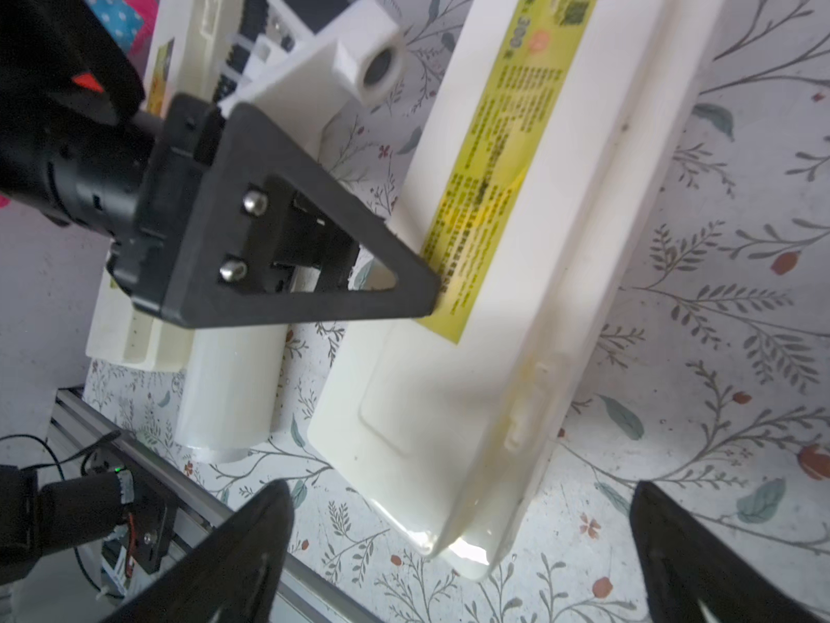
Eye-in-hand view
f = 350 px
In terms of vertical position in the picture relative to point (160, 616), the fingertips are further up.
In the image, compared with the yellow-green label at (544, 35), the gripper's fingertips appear lower.
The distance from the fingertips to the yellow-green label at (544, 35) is 153 mm.
